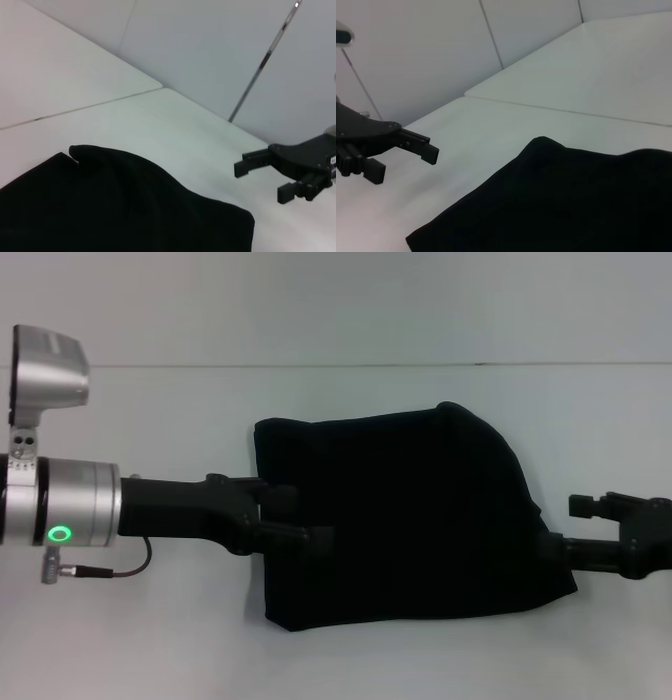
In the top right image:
Which has the larger distance to the camera, point (x=473, y=89) or the shirt at (x=572, y=204)? Reply in plain English. Looks like point (x=473, y=89).
Which has the larger distance to the camera, point (x=546, y=33) or point (x=622, y=232)? Reply in plain English. Looks like point (x=546, y=33).
Which has the larger distance to the camera, point (x=636, y=50) or point (x=477, y=42)? Reply in plain English. Looks like point (x=477, y=42).
Which has the larger distance to the camera, point (x=620, y=166) or point (x=647, y=47)? Reply in plain English. Looks like point (x=647, y=47).
What distance separates point (x=620, y=166) from the shirt at (x=572, y=204)? Reply in plain English. Close to 8.4 cm.
